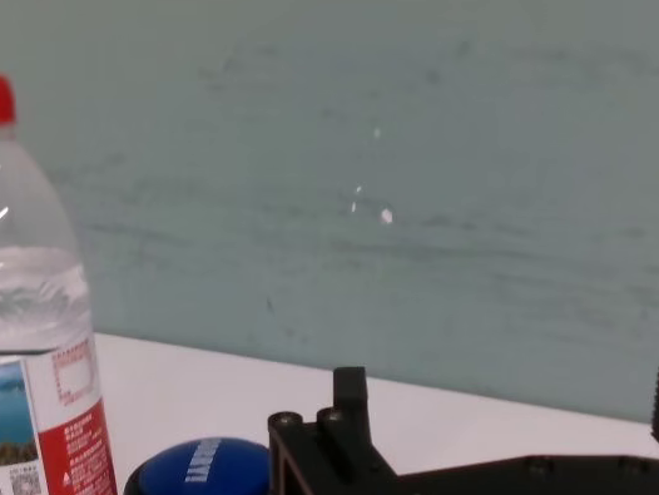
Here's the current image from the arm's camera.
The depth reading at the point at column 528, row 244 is 48.3 centimetres.
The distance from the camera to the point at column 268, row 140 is 56.3 centimetres.
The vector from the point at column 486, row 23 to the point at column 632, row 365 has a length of 22.6 centimetres.
